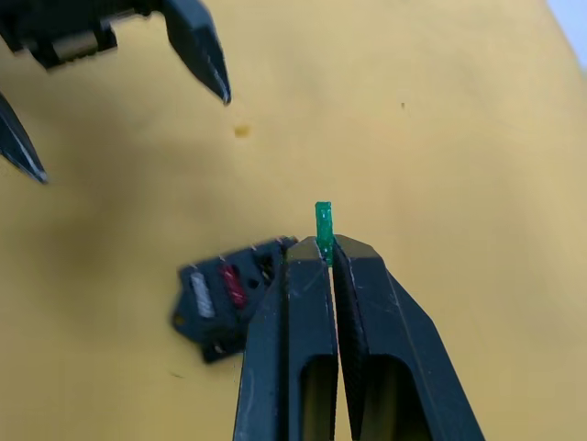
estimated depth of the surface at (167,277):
7.6 inches.
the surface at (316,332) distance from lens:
2.4 inches.
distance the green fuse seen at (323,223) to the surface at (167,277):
4.8 inches.
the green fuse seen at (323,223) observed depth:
4.0 inches.
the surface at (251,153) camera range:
9.4 inches.
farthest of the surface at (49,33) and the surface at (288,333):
The surface at (49,33).
